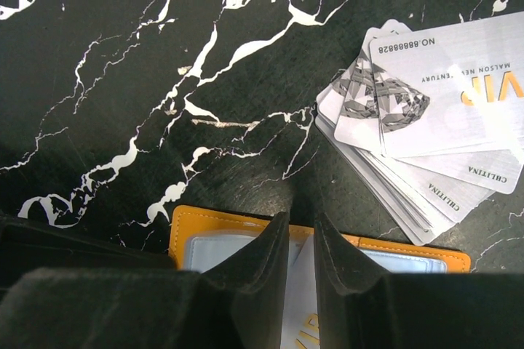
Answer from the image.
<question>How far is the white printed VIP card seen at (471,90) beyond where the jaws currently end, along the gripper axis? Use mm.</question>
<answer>37 mm</answer>
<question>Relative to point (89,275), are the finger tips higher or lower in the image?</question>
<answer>Higher</answer>
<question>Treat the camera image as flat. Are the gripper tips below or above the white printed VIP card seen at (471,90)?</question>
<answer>Below</answer>
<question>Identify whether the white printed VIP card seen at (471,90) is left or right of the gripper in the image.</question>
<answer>Right</answer>
